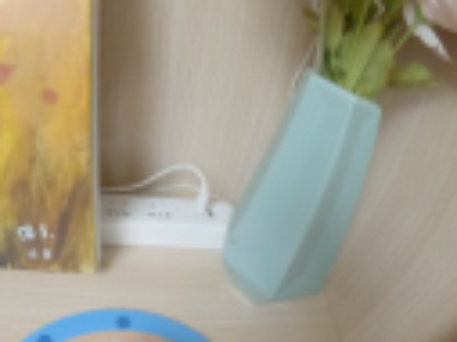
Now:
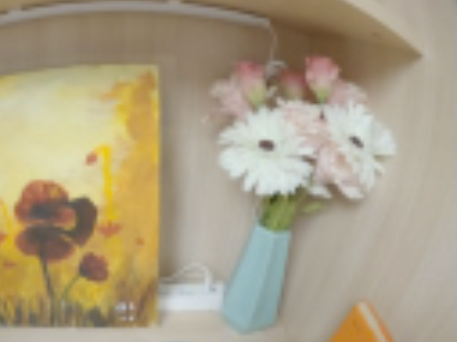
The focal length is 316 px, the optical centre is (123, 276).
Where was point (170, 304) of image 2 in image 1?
[128, 233]
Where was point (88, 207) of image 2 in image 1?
out of view
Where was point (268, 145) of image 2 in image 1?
out of view
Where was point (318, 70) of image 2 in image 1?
out of view
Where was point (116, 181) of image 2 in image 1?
out of view
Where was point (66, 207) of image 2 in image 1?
out of view
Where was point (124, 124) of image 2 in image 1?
out of view
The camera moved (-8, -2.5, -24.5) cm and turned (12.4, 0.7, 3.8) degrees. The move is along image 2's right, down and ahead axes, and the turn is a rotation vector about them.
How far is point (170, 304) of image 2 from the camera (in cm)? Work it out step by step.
In image 1: (128, 233)
Lens distortion: small
Corrected for the turn = (128, 233) rotated by (-12.4, -0.7, -3.8) degrees = (124, 302)
Disparity in x = 124 - 170 = -46 px
Pixels from centre = 124 - 123 = 1 px
Depth = (focal length * move right - pixels from centre * move ahead) / disparity = (316 * (-8) - 1 * (-24.5)) / (-46) = (-2528 - (-24.5)) / (-46) = -2503.5 / (-46) = 54.4 cm
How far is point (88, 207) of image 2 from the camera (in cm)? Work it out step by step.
In image 1: out of view, so can't triangulate
Depth: about 42.1 cm
